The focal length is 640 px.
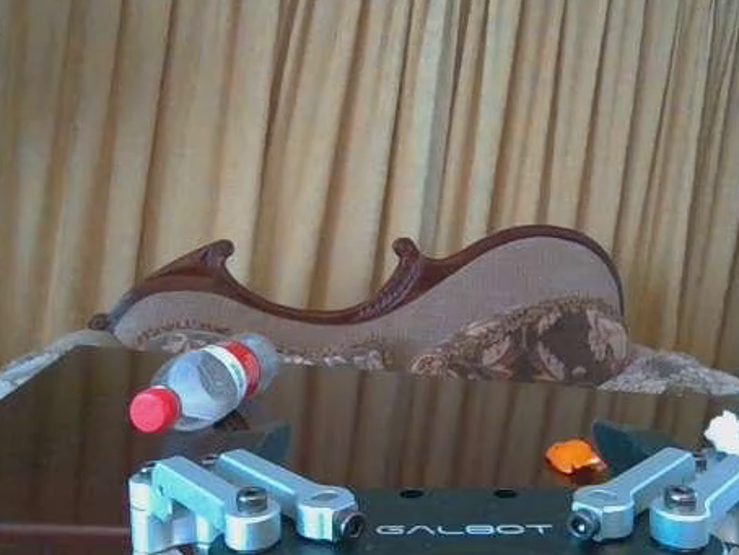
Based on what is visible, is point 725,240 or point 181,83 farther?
point 725,240

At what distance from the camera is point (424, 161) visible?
8.258 ft

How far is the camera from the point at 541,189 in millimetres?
2700

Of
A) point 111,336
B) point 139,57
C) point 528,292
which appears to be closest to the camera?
point 111,336

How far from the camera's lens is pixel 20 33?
7.473ft

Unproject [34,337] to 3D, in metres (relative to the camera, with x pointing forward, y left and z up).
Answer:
(2.387, 1.204, -0.218)

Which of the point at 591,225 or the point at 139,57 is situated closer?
the point at 139,57

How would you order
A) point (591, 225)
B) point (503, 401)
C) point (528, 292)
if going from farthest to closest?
point (591, 225), point (528, 292), point (503, 401)

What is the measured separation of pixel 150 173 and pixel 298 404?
6.436 feet

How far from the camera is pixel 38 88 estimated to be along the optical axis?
2306 millimetres

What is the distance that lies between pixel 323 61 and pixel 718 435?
214.6cm

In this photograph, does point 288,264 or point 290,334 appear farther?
point 288,264

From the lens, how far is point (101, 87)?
2337mm

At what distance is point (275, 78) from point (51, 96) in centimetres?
77.9

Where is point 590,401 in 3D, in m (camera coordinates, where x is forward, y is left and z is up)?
(0.822, -0.289, -0.162)

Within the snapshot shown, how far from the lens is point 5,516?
379 mm

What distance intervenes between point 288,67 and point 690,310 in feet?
6.82

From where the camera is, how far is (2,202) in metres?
2.31

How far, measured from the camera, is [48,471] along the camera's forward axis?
442 mm

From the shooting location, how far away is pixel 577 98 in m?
2.69

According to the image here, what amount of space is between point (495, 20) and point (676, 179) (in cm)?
107.5

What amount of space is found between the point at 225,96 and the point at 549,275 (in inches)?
53.36

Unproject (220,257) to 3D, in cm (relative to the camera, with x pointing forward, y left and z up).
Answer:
(195.3, 44.2, 5.8)
